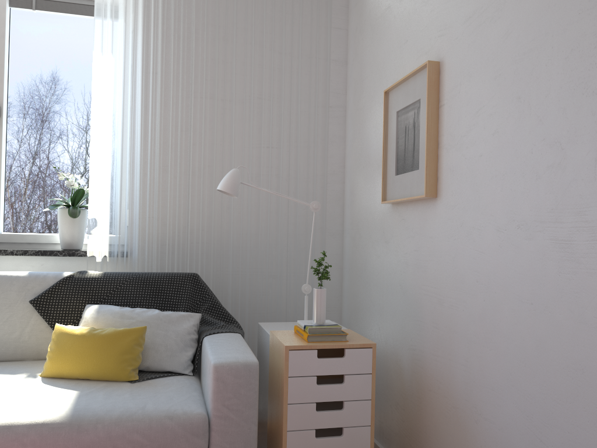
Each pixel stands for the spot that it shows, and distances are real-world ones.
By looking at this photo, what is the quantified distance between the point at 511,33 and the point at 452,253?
29.4 inches

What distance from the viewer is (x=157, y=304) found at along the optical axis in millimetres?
2432

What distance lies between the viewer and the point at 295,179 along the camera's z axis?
2.91 m

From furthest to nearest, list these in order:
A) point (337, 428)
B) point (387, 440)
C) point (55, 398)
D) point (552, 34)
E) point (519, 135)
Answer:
point (387, 440) > point (337, 428) > point (55, 398) > point (519, 135) > point (552, 34)

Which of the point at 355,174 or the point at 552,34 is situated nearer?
the point at 552,34

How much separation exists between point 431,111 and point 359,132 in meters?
0.88

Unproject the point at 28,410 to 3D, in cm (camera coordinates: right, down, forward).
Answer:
(-88, 58, 168)

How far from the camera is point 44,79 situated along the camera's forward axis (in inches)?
115

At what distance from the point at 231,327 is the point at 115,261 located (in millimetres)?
790

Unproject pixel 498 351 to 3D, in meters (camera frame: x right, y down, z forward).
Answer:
(0.61, 0.36, 1.59)

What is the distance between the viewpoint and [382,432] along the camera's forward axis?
2435 millimetres

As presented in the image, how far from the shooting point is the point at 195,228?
2794 mm

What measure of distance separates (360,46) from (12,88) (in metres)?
1.95

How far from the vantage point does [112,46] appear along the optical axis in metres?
2.70

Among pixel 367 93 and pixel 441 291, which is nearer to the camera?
pixel 441 291

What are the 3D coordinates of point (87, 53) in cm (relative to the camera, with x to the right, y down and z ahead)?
(-121, -103, 297)

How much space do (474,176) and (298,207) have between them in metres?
1.34

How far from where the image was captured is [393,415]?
2318 millimetres

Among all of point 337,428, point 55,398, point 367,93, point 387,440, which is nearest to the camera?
point 55,398

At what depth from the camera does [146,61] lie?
2722mm

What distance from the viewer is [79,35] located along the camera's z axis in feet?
9.71

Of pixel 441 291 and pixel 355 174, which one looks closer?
pixel 441 291

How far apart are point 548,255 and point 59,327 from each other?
5.91 feet
